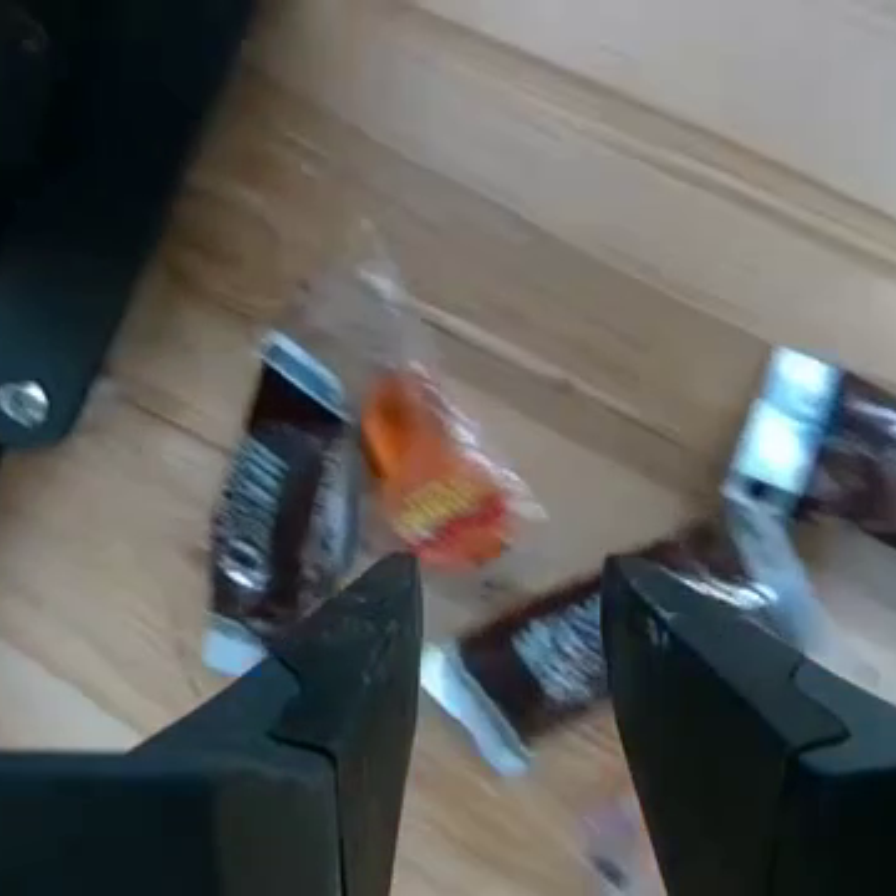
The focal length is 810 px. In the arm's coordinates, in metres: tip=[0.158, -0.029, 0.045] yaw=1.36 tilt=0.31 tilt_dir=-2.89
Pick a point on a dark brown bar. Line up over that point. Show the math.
Dark brown bar: pixel (563, 653)
Going straight down, the gripper lands at: (538, 522)
Offset right in the image ≈ 0.005 m
Offset up in the image ≈ -0.024 m
Image right, in the arm's axes = (cos(yaw), sin(yaw)) = (cos(1.36), sin(1.36)) = (0.209, 0.978)
Image up, in the arm's axes = (-sin(yaw), cos(yaw)) = (-0.978, 0.209)
Move = offset right · image right + offset up · image up = 0.005 · (0.209, 0.978) + (-0.024) · (-0.978, 0.209) = (0.025, 0.000) m
Goal = tip + move = (0.158, -0.029) + (0.025, 0.000) = (0.183, -0.029) m
Distance to move = √(0.025² + 0.000²) = 0.025 m
Lined up to begin with (within 0.02 m)? 0.025 ≥ 0.02, so no
